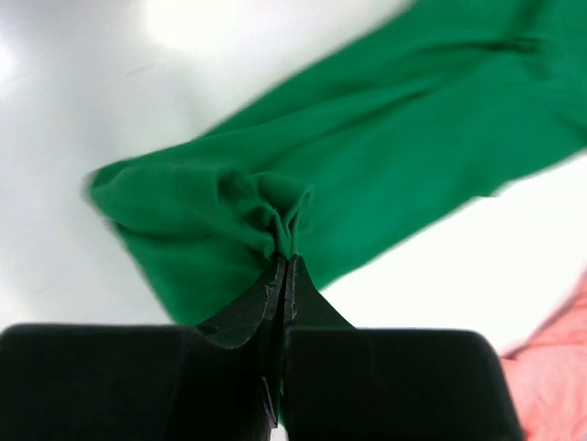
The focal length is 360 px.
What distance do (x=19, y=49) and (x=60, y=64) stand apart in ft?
0.050

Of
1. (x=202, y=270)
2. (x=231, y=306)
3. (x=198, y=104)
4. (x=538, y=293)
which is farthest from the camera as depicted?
(x=538, y=293)

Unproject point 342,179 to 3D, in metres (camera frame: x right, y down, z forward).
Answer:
(0.027, -0.026, 0.238)

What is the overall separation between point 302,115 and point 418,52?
0.093 metres

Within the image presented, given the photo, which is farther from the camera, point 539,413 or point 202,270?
point 539,413

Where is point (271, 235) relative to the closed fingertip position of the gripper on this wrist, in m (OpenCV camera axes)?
(-0.007, -0.011, 0.002)

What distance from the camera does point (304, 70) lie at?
215mm

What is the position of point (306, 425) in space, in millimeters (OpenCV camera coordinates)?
(0, 17, 29)

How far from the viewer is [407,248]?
12.13 inches

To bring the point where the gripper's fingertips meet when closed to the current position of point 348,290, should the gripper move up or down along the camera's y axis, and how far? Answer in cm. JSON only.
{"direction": "down", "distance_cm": 4.0}

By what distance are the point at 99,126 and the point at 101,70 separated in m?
0.027

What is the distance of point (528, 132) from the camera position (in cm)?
29.9

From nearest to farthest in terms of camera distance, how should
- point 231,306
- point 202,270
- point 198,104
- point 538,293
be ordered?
point 231,306 < point 202,270 < point 198,104 < point 538,293

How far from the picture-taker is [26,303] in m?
0.192

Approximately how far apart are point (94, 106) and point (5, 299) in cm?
11.2

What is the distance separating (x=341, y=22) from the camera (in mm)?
218

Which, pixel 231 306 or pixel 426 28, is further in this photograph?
pixel 426 28

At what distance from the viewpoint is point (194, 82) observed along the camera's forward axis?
193 millimetres

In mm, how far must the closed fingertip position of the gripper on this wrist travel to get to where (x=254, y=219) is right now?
24

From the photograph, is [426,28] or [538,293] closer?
[426,28]

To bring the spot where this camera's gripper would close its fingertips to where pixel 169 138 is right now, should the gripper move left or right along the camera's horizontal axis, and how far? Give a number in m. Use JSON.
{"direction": "left", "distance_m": 0.067}

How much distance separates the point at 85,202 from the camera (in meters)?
0.189

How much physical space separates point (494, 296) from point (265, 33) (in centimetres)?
35.8

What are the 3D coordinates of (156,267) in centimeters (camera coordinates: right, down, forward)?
(-7.3, 2.5, 18.2)

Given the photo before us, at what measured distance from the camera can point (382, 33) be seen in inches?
8.77

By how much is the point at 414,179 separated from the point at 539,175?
0.186 meters

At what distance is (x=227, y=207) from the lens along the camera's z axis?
15.3 centimetres
